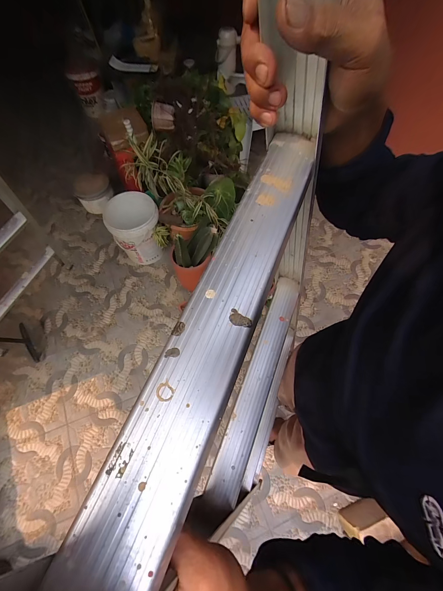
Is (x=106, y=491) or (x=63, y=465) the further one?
(x=63, y=465)

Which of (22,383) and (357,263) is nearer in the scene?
(22,383)

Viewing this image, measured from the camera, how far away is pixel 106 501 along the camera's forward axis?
12.7cm

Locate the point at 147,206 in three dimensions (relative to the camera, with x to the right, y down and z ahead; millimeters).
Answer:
(-470, -564, 1578)

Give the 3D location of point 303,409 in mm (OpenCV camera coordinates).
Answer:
(190, 262, 576)

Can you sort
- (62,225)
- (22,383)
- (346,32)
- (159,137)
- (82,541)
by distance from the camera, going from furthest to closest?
1. (62,225)
2. (159,137)
3. (22,383)
4. (346,32)
5. (82,541)

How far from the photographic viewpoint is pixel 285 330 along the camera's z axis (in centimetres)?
48.2

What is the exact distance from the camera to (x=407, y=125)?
31.7cm

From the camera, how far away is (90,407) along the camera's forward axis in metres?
1.34

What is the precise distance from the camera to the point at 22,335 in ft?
4.53

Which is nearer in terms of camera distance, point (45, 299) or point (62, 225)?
point (45, 299)

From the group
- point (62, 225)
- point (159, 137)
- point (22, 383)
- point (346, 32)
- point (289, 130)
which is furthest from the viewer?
point (62, 225)

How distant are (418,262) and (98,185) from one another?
196.5cm

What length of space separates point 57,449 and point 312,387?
4.574 ft

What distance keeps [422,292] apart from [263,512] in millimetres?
1414

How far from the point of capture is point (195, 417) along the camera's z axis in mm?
146

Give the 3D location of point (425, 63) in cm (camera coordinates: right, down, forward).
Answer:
(21.0, -23.9, 25.8)

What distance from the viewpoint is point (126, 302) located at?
1581 mm

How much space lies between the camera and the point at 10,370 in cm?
137.3

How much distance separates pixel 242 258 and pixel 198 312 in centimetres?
5.6

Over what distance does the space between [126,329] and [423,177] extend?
1500 millimetres

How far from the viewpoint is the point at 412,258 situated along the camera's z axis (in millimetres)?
258

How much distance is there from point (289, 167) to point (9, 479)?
1.78m
